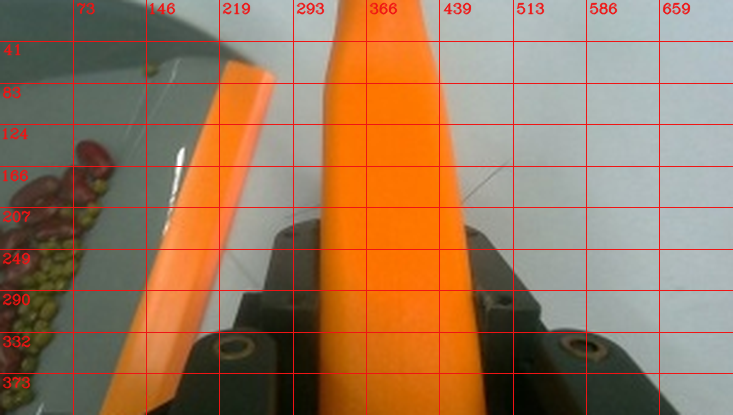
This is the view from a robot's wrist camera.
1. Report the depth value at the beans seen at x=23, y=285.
Roughly 153 millimeters from the viewpoint.
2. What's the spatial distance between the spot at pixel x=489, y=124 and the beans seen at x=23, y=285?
154 millimeters
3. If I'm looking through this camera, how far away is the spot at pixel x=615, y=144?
I'd say 171 millimeters.
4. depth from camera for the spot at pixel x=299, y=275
It's about 85 millimeters away.
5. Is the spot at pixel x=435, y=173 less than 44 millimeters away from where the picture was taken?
No.
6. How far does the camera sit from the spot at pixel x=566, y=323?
Estimated at 145 millimeters.
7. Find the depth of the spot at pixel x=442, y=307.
The depth is 76 millimeters.
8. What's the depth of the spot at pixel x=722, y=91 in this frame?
I'd say 179 millimeters.
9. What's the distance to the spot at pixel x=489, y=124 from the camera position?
Roughly 175 millimeters.
